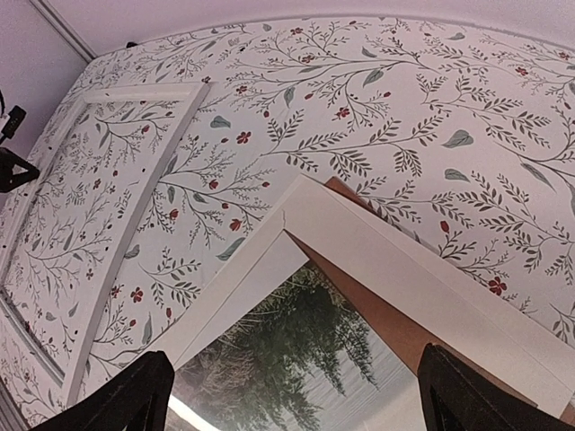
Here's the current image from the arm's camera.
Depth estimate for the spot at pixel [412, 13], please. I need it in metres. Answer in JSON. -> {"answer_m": 0.335}
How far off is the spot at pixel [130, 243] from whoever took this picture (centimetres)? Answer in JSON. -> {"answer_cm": 30.9}
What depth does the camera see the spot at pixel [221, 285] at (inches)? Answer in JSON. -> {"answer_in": 10.0}
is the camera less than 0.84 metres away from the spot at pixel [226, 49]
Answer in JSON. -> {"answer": true}
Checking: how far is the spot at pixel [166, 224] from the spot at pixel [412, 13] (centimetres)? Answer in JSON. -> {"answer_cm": 41.4}
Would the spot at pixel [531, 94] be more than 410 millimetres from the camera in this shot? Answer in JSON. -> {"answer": false}
